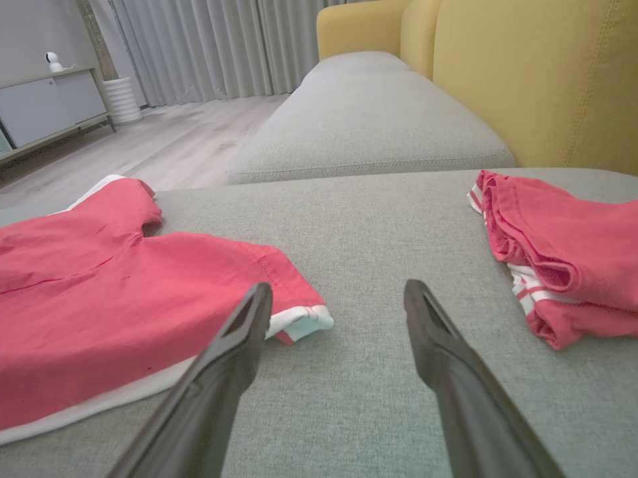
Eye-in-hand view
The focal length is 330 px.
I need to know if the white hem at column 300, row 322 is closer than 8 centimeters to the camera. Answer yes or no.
No
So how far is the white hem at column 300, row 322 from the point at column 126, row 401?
10.6 centimeters
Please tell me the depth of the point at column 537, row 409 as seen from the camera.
14.8 centimeters
